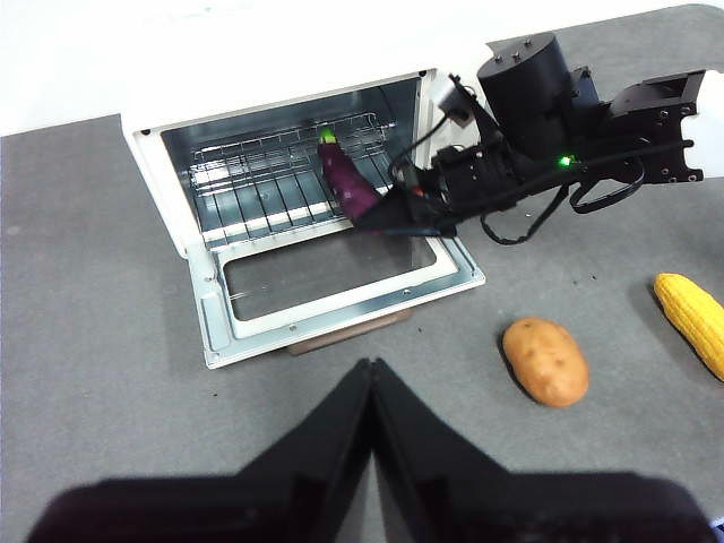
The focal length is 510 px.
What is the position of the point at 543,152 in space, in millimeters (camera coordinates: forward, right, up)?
(406, 136, 94)

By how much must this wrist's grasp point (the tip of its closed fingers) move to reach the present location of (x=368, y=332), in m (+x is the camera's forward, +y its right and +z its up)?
(0.431, -0.004, -0.035)

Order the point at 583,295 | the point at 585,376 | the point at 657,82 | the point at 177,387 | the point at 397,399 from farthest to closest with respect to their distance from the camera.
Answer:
the point at 583,295 → the point at 177,387 → the point at 585,376 → the point at 657,82 → the point at 397,399

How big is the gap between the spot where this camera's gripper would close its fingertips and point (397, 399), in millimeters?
20

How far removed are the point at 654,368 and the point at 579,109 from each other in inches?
11.35

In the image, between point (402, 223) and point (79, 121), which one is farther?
point (79, 121)

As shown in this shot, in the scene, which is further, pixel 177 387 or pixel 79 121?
pixel 79 121

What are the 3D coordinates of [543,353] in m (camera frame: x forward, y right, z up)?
(0.469, 0.157, -0.074)

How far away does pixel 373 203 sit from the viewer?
530 mm

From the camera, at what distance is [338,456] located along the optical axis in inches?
3.25

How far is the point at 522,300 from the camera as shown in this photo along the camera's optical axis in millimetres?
575

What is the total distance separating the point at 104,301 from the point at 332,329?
0.274 m

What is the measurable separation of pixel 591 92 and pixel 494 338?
0.857 feet

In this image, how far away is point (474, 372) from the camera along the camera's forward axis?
0.521m

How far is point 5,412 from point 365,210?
40.4cm

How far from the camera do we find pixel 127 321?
56.5 centimetres

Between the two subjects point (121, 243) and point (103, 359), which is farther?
point (121, 243)

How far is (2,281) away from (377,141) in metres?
0.482

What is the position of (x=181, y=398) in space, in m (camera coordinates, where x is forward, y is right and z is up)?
(0.508, -0.187, -0.125)

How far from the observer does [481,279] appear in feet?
1.770

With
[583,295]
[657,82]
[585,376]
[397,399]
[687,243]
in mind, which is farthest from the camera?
[687,243]

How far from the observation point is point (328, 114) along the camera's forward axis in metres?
0.695

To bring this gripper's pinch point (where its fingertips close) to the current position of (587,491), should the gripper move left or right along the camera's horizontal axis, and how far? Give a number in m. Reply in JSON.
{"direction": "right", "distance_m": 0.022}

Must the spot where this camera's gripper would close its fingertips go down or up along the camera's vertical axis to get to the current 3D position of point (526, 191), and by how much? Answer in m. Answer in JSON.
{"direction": "up", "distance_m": 0.096}

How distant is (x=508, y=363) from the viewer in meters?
0.526

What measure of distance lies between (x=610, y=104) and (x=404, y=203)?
0.627 feet

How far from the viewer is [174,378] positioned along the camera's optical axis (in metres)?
0.523
